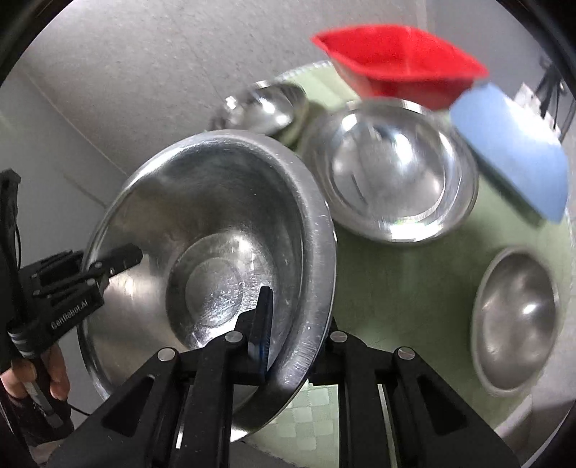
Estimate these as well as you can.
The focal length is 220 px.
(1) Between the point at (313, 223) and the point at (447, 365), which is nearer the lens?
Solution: The point at (313, 223).
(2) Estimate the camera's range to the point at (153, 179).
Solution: 6.2 inches.
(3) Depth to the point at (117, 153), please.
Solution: 36.9 inches.
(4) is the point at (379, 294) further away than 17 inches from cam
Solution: No.
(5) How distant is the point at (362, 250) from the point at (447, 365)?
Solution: 5.5 inches.
